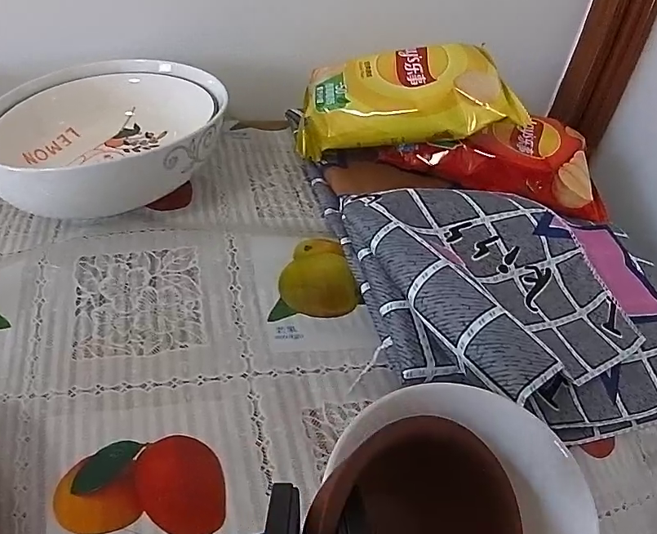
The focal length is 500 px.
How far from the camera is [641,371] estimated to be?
0.962 feet

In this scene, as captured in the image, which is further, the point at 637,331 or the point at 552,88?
the point at 552,88

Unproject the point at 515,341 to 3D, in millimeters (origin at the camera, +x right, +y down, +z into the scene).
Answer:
(89, 33, 225)

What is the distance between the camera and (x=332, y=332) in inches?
11.63

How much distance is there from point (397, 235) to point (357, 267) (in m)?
0.046

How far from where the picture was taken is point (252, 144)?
445mm

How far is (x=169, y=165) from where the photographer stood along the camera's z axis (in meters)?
0.303

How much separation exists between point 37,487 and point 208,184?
260 mm

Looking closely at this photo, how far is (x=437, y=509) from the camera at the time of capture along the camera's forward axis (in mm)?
122

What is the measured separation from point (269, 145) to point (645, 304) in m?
0.343

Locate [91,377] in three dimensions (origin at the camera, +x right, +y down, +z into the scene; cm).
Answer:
(-12.6, 5.5, 24.2)

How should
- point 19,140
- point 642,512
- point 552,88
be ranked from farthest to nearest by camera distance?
point 552,88, point 19,140, point 642,512

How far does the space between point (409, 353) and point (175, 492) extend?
0.459 feet

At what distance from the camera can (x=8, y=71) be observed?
1.250 ft

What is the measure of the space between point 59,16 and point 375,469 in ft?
1.497

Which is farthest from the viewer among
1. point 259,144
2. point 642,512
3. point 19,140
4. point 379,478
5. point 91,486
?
point 259,144

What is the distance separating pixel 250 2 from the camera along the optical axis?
42.5 cm

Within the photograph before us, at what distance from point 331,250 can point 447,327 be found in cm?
11.6

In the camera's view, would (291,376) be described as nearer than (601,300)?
Yes

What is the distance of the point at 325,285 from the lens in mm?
322

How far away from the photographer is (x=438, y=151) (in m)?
0.419

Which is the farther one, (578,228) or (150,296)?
(578,228)

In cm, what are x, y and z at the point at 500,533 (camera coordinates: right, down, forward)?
(4.8, 7.0, 11.6)
